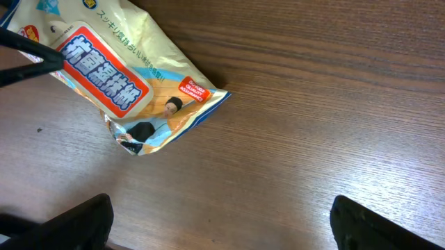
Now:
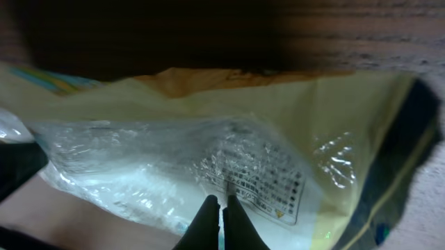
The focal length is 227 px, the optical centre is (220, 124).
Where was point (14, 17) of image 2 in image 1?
[163, 19]
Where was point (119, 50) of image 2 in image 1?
[228, 45]
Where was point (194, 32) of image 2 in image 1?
[275, 41]
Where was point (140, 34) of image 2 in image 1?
[245, 38]
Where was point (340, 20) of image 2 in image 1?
[340, 45]
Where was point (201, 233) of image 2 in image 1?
on the gripper
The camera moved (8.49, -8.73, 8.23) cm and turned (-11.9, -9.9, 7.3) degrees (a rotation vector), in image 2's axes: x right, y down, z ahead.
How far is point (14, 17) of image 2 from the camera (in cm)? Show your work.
Same point in image 1: (163, 19)
Lens distortion: small
With the camera's turn undone = (163, 19) rotated by (11.9, 9.9, -7.3) degrees = (182, -33)
Shift in x = 182 − 14 = 168 px
Pixels from centre = 182 − 220 = -38 px
Depth = (focal length × move right − pixels from centre × move ahead) / shift = (227 × 8.49 − (-38) × 8.23) / 168 = (1927.23 − (-312.74)) / 168 = 2239.97 / 168 = 13.3 cm
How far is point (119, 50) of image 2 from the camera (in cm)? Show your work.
Same point in image 1: (228, 45)
Lens distortion: small
With the camera's turn undone = (228, 45) rotated by (11.9, 9.9, -7.3) degrees = (256, -18)
Shift in x = 256 − 119 = 137 px
Pixels from centre = 256 − 220 = 36 px
Depth = (focal length × move right − pixels from centre × move ahead) / shift = (227 × 8.49 − 36 × 8.23) / 137 = (1927.23 − 296.28) / 137 = 1630.95 / 137 = 11.9 cm
